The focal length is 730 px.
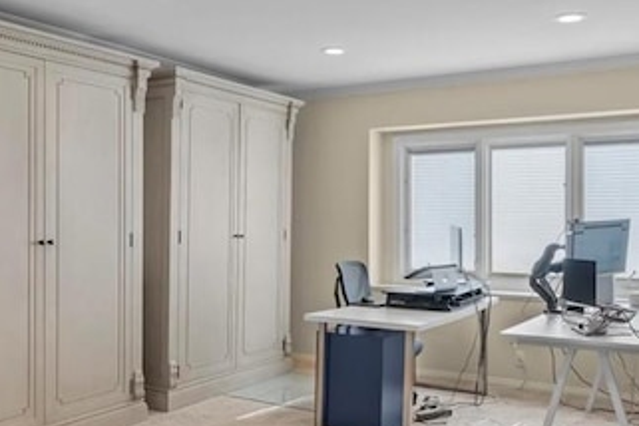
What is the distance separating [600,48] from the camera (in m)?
4.66

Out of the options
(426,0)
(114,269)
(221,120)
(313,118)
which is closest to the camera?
(426,0)

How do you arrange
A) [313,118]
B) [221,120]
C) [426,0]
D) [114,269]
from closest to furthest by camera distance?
[426,0]
[114,269]
[221,120]
[313,118]

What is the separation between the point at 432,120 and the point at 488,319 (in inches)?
62.3

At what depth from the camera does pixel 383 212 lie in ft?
19.9

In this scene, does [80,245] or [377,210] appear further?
[377,210]

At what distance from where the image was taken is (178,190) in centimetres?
492

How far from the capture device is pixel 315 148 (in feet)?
20.6

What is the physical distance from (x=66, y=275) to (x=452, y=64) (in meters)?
2.93

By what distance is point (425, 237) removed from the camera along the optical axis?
592 cm

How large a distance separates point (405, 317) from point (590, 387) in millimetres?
1843

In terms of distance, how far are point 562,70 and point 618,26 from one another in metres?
0.99

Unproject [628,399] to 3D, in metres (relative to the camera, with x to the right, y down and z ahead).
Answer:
(2.09, 1.26, 4.85)

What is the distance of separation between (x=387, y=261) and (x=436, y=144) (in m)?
1.05

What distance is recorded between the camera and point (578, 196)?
5221 millimetres

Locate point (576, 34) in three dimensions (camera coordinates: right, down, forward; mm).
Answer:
(1528, -1057, 4313)

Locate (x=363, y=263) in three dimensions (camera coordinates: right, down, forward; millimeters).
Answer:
(332, 380, 5454)

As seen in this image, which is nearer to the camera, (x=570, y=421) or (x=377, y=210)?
(x=570, y=421)

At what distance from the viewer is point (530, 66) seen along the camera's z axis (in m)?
5.20

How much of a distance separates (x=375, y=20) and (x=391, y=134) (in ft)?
6.60

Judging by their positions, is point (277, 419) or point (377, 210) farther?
point (377, 210)

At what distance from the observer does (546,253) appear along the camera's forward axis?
14.9ft

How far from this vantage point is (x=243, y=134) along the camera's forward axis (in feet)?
18.0
